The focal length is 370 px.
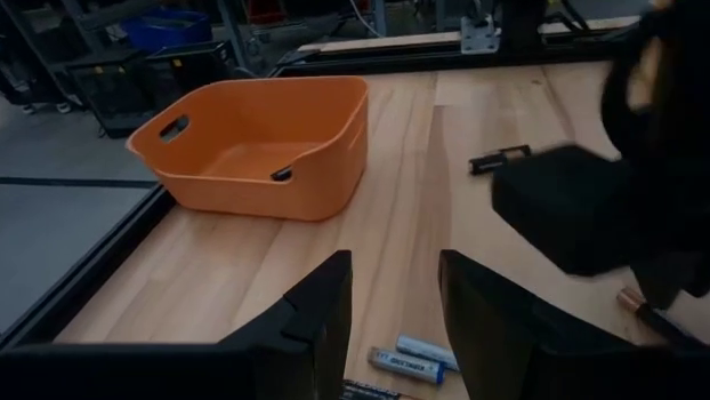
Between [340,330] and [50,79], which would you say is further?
[50,79]

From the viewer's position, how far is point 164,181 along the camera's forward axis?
33.2cm

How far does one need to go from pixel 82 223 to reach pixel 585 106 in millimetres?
2178

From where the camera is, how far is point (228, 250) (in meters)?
0.31

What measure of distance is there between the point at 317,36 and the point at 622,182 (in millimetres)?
3674

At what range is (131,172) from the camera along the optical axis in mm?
2206

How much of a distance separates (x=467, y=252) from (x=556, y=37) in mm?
426

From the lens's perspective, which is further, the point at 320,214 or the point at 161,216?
the point at 161,216

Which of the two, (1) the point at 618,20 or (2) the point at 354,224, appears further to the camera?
(1) the point at 618,20

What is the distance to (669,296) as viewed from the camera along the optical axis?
0.595 ft

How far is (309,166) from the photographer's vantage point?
27.5 centimetres

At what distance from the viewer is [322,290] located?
7.8 cm

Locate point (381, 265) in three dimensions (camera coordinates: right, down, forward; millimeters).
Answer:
(20, 49, 274)

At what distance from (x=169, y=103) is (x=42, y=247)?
1148 millimetres

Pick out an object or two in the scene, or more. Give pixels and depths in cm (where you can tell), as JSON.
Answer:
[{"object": "orange plastic bin", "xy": [259, 142], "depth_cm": 43.4}, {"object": "small dark battery", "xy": [283, 174]}]

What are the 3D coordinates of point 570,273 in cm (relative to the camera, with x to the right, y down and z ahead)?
(7.6, 2.6, 12.9)

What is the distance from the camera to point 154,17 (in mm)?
3116

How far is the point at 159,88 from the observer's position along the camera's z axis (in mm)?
2410
